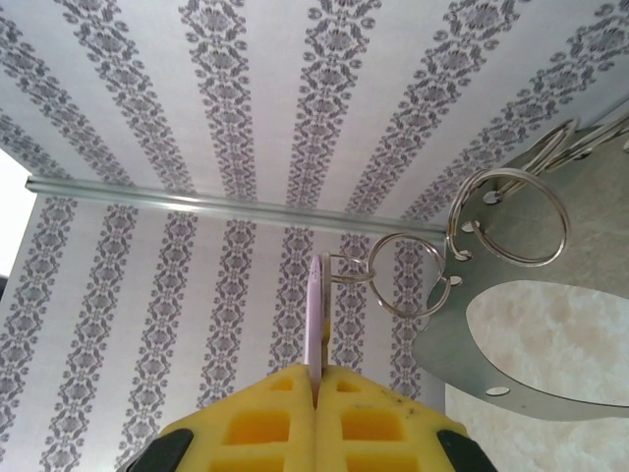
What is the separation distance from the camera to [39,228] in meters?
0.84

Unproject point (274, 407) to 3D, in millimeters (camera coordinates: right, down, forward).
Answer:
(-7, 31, 71)

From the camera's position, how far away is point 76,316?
80.2 cm

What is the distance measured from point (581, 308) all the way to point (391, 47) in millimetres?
384

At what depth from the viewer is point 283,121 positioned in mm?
583

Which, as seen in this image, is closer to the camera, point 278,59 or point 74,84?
point 278,59

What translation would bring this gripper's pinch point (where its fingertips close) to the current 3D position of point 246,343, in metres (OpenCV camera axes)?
(-0.148, 0.187, 0.738)

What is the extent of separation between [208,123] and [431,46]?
0.35 meters

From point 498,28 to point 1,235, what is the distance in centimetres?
115.9

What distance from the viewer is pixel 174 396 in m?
0.79

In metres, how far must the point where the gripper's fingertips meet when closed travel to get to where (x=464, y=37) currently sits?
0.43

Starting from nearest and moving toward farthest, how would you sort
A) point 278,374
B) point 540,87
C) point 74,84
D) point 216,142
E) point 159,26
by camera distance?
point 278,374 < point 159,26 < point 540,87 < point 74,84 < point 216,142

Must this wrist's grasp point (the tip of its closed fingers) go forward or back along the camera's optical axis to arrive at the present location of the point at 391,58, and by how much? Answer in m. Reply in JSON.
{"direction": "forward", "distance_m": 0.349}

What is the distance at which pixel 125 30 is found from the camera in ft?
1.44

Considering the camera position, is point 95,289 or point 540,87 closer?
point 540,87

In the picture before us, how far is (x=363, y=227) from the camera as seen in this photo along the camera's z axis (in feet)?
3.02

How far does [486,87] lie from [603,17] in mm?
126

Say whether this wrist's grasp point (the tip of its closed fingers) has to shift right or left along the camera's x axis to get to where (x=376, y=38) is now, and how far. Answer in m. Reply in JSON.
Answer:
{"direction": "right", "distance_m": 0.067}

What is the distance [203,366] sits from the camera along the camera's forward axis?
80.8 cm

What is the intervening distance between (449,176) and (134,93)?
0.53m

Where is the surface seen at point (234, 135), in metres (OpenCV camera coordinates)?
(-0.131, -0.171, 0.632)

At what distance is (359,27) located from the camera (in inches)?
15.95

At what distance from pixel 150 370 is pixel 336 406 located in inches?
32.81

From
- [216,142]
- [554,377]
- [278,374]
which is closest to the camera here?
[278,374]

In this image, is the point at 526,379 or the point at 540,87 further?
the point at 526,379

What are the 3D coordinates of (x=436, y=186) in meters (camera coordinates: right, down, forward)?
(0.233, -0.102, 0.736)

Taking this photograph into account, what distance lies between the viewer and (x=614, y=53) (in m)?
0.40
